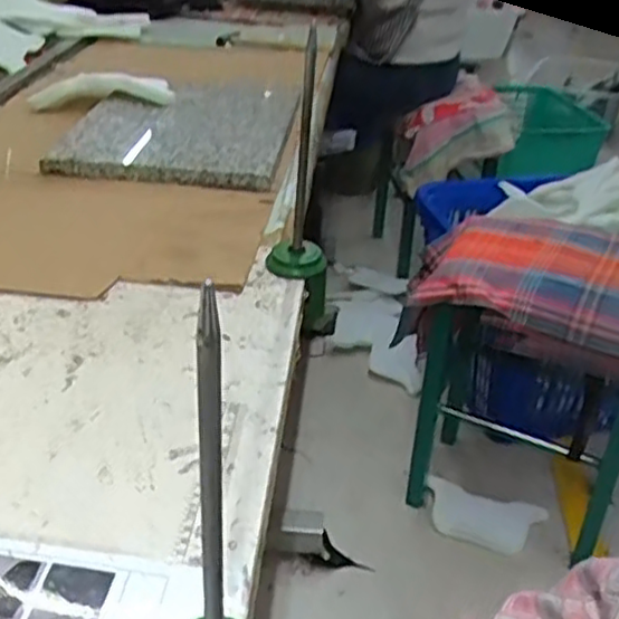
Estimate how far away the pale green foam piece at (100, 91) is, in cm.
120.8
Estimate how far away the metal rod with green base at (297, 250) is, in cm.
76.2
